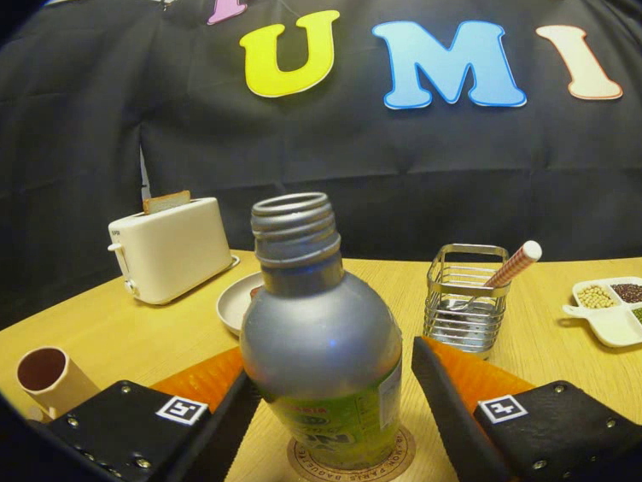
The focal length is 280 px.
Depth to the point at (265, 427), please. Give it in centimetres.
About 17.1 centimetres.
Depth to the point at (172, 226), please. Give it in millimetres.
About 449 millimetres.
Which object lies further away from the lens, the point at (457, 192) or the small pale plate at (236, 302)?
The point at (457, 192).
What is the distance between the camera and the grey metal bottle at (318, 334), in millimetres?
About 86 millimetres.
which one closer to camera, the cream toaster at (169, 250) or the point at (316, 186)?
The cream toaster at (169, 250).
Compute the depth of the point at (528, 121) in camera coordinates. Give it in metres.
About 0.407 metres.
